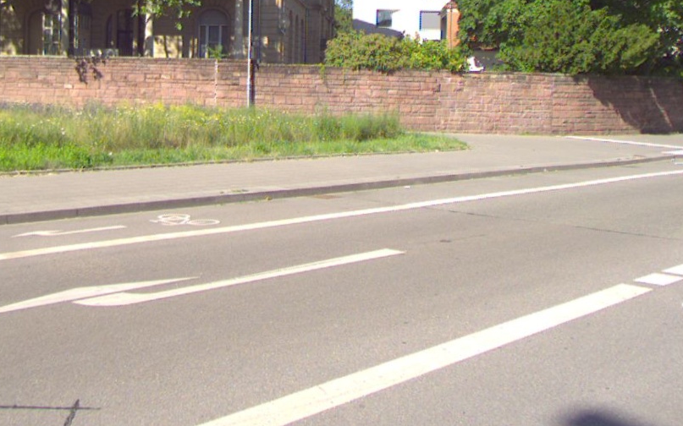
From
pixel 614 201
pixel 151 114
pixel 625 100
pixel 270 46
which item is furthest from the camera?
pixel 270 46

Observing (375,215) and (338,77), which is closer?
(375,215)

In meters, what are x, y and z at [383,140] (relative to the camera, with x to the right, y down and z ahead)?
(0.96, -1.69, 20.88)

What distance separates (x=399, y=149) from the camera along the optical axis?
20.6 meters

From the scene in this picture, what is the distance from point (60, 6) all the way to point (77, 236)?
3444 cm

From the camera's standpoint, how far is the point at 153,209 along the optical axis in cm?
1105

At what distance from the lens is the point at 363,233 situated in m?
9.77

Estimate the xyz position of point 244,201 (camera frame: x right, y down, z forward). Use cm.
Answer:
(-140, -15, 1216)

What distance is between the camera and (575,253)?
356 inches

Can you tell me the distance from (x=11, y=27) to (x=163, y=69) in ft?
58.5

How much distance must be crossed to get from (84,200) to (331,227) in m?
3.21

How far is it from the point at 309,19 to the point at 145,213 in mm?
43451

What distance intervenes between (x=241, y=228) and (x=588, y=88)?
27490 millimetres

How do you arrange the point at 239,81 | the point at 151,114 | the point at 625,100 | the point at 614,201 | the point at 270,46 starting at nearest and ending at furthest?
the point at 614,201 → the point at 151,114 → the point at 239,81 → the point at 625,100 → the point at 270,46

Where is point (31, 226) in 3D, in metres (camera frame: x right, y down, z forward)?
(-3.47, 0.19, 9.12)

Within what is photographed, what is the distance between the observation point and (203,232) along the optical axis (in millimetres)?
9427

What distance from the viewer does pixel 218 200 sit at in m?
12.1

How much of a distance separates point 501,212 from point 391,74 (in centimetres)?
1924

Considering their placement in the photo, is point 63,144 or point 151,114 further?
point 151,114

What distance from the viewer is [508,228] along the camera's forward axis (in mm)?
10651

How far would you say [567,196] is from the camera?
14292 mm

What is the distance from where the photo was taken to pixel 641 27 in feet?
110

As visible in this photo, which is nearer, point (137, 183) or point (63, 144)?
point (137, 183)
